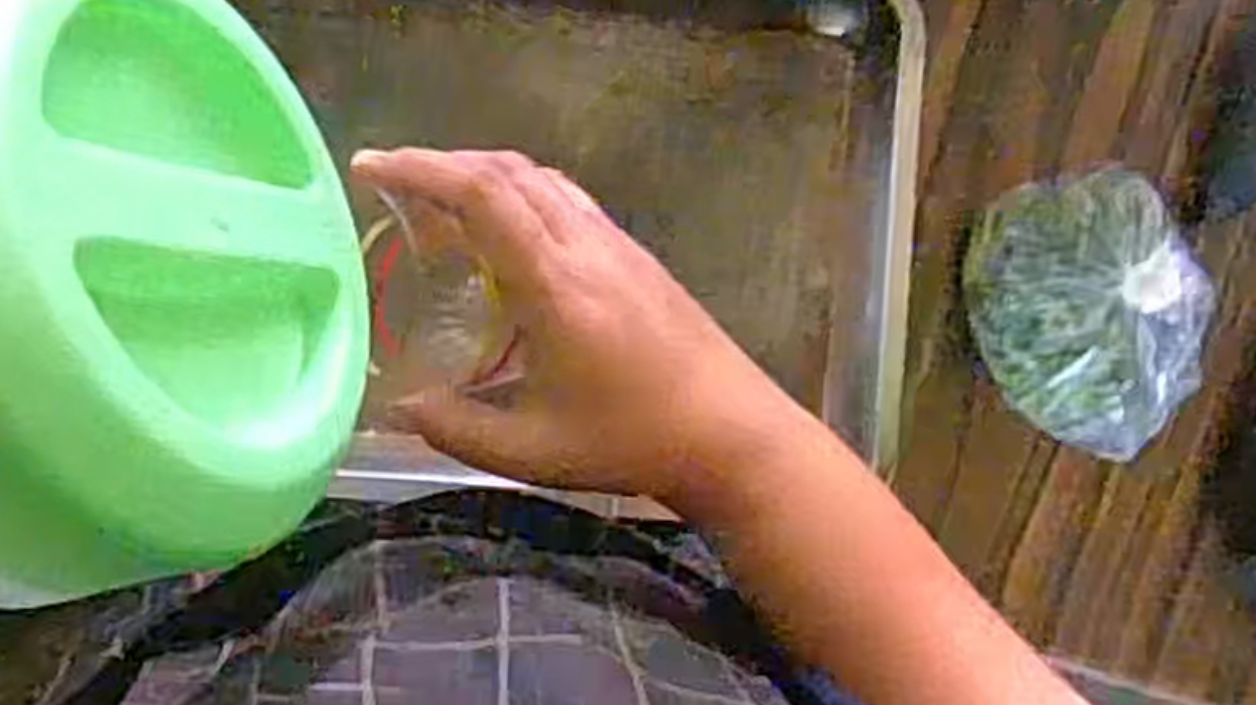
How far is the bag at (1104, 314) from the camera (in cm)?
65.9
